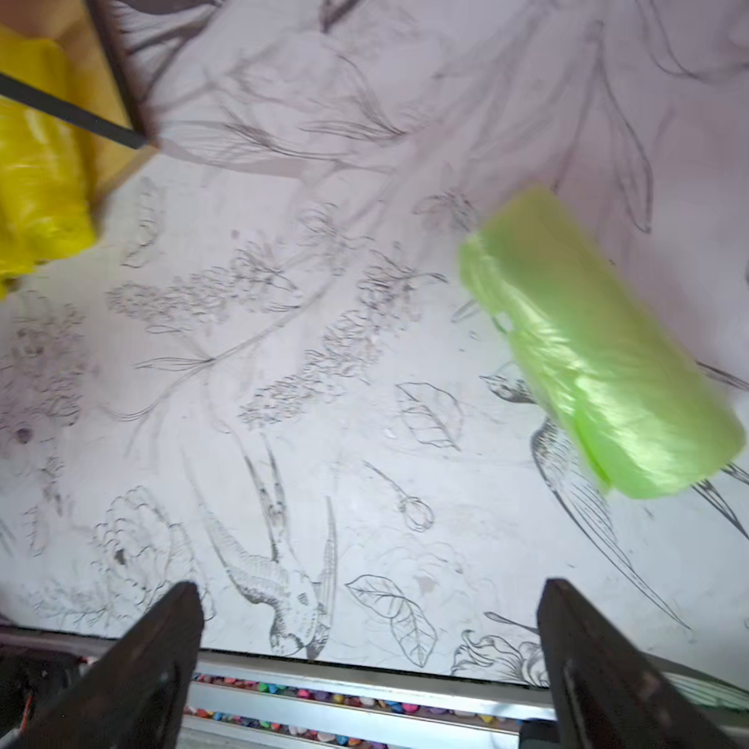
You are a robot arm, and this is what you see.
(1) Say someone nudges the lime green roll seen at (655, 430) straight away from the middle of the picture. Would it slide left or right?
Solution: right
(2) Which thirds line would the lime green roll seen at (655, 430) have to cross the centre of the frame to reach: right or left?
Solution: left
